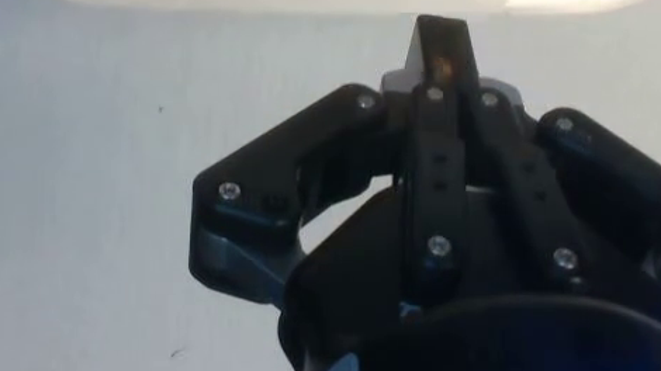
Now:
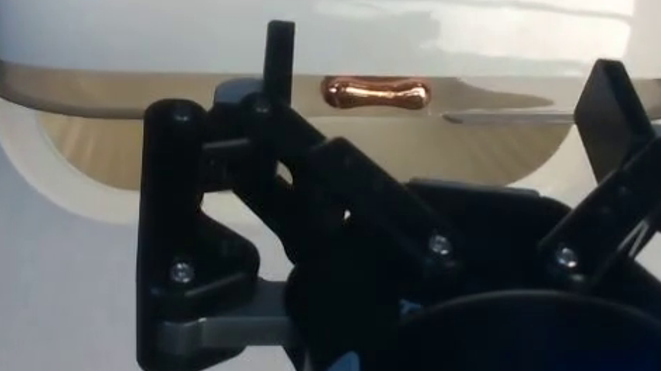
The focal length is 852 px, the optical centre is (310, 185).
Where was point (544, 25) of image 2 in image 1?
out of view
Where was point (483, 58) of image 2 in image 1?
out of view
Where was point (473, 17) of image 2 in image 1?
out of view
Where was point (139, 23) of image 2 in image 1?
out of view
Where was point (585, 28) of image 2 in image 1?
out of view
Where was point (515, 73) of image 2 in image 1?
out of view
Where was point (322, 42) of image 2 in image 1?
out of view
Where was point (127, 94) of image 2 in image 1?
out of view
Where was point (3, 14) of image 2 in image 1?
out of view
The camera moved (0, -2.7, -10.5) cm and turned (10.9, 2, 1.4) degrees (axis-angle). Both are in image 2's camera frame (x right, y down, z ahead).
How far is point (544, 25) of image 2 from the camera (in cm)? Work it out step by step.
In image 1: out of view, so can't triangulate
Estimated depth: about 35.8 cm
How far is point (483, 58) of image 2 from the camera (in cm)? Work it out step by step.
In image 1: out of view, so can't triangulate
Estimated depth: about 35.6 cm
